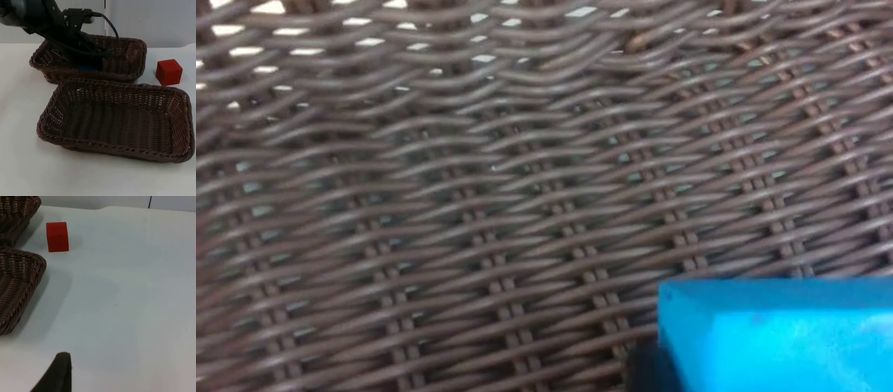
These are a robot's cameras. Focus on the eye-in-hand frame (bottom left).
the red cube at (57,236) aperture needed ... 4.7cm
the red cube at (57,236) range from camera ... 56.2cm
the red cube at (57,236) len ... 6.7cm
